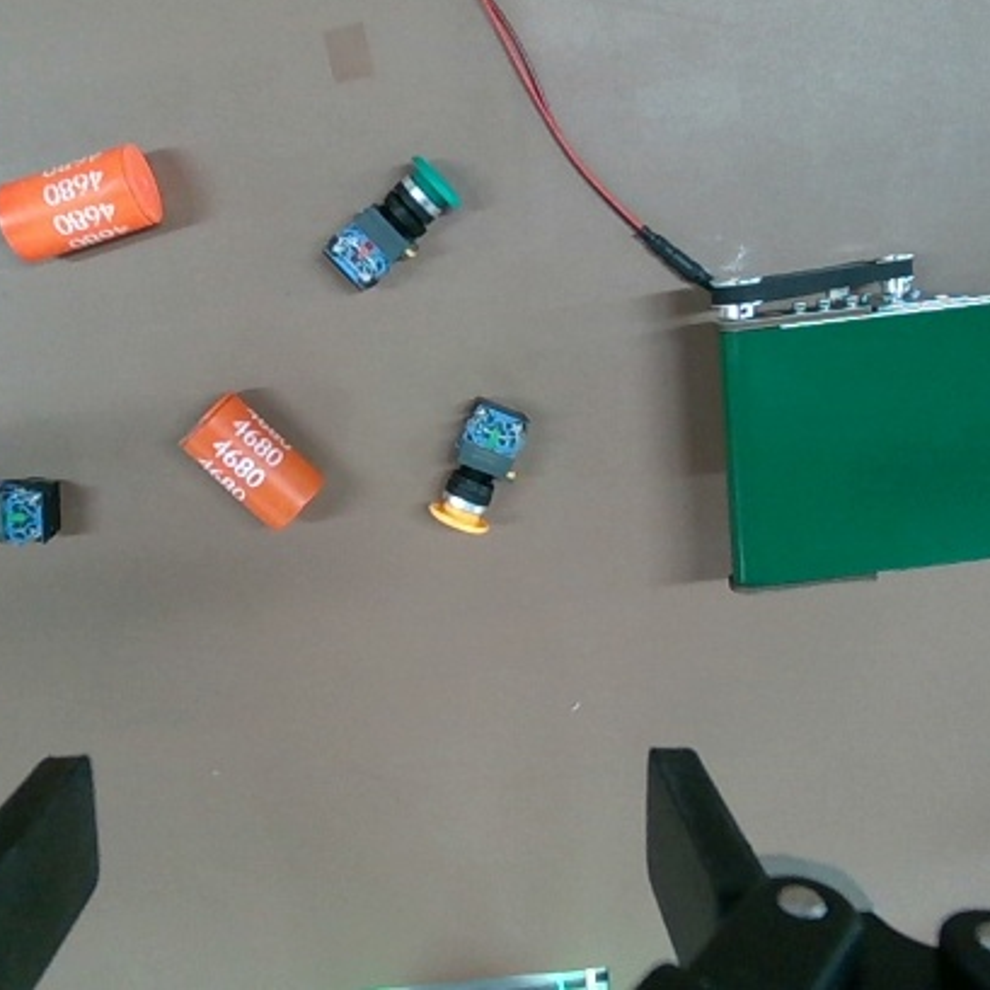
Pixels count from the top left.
What depth does the camera see the orange cylinder at (85, 202) at?
~516 millimeters
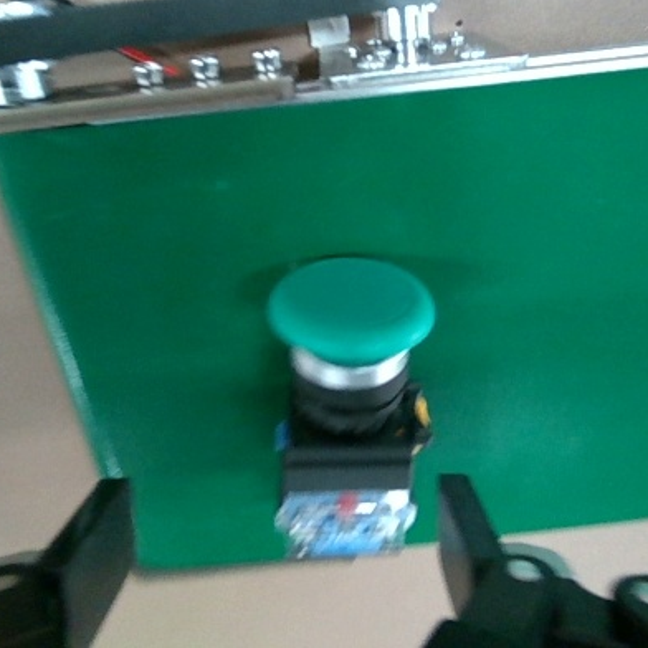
What depth does the camera see the green-capped button at (352, 309) at?
~159 millimeters
